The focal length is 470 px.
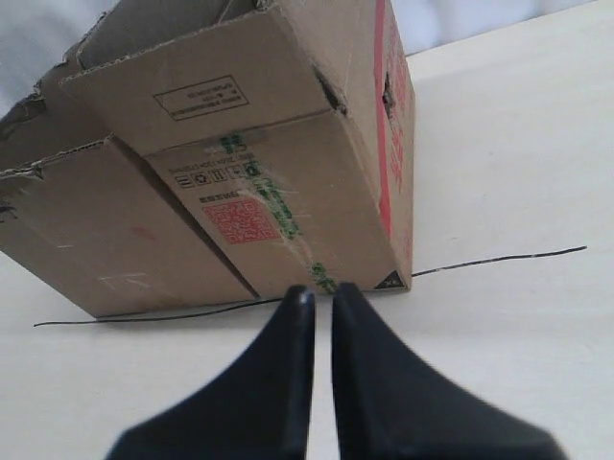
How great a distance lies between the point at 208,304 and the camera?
45.1 centimetres

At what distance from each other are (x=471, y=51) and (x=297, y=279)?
0.36 meters

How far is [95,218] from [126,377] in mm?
160

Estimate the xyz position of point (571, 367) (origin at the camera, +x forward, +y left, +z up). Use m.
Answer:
(0.290, -0.161, -0.095)

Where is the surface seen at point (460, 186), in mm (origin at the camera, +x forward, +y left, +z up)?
(426, -138, 22)

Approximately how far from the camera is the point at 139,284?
0.44 metres

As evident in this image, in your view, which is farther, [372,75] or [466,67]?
[466,67]

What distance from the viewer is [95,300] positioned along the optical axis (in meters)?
0.48

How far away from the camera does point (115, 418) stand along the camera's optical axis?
0.41 meters

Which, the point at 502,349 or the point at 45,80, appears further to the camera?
the point at 45,80

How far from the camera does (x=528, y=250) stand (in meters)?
0.36

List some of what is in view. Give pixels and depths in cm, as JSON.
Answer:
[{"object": "cardboard box", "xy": [287, 193], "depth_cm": 30.9}]

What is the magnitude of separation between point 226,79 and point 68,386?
1.209 feet

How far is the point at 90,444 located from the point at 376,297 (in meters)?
0.27

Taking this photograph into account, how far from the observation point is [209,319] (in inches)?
17.44

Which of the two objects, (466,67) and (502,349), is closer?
(502,349)

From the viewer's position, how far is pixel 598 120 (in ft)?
1.35

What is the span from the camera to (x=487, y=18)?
0.57 m
